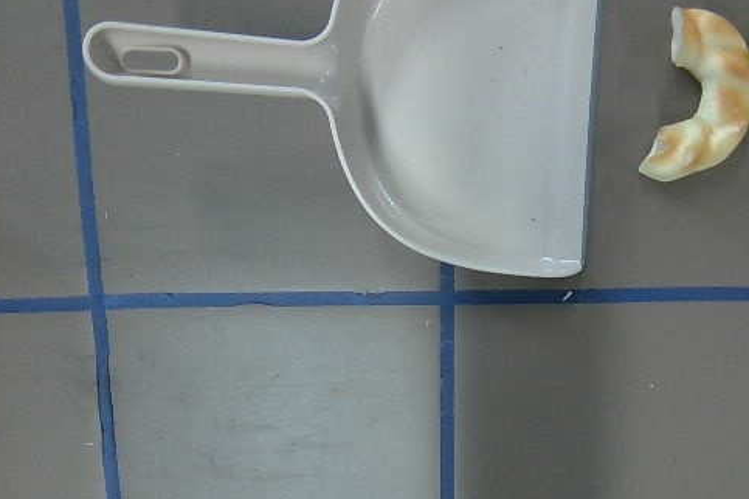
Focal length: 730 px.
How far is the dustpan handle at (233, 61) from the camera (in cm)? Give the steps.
True span ≈ 14.2 cm
Endpoints: (84, 51), (336, 68)
Apparent span = √((336 - 84)² + (68 - 51)²) = 253 px
Distance from the camera = focal length · true span / apparent span = 730 · 14.2 / 253 = 41.0 cm
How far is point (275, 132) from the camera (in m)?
0.48
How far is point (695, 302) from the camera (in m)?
0.50
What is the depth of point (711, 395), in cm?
50.9
